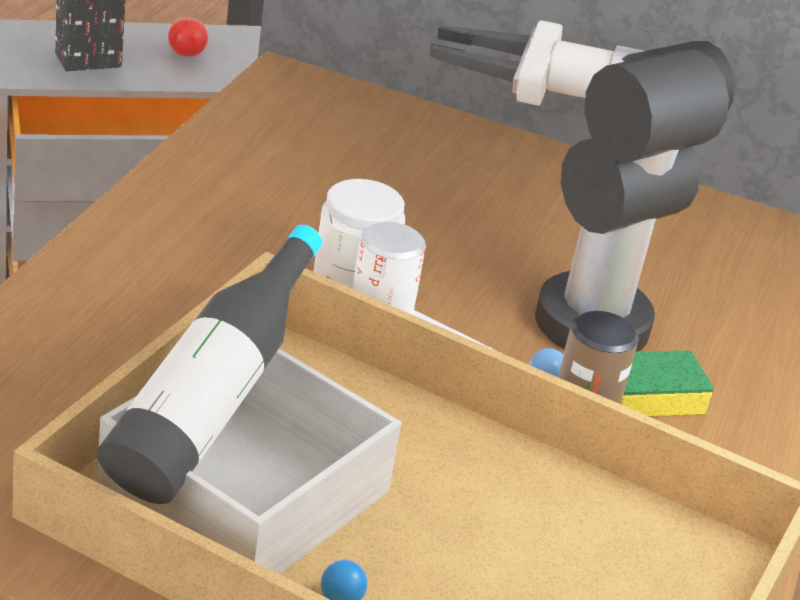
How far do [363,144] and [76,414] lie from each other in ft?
2.380

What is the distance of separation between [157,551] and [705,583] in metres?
0.494

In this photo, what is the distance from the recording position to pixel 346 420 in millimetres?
1520

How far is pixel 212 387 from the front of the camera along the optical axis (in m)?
1.406

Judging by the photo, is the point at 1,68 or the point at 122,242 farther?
the point at 1,68

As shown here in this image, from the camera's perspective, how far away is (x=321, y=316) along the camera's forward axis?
1688 millimetres

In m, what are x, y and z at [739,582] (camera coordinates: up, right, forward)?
(-0.256, 0.308, 1.498)

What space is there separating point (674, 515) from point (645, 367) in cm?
19.0

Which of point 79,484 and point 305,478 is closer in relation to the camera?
point 79,484

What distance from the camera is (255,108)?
210.1 centimetres

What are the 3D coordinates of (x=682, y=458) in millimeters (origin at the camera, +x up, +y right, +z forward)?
(-149, 265, 1552)

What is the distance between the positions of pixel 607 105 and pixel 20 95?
50.62 inches

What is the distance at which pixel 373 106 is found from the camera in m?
2.151

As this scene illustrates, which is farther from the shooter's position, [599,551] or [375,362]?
[375,362]

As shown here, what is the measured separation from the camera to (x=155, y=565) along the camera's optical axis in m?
1.373

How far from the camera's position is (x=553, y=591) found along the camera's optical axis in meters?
1.454

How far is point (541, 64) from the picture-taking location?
6.097 ft
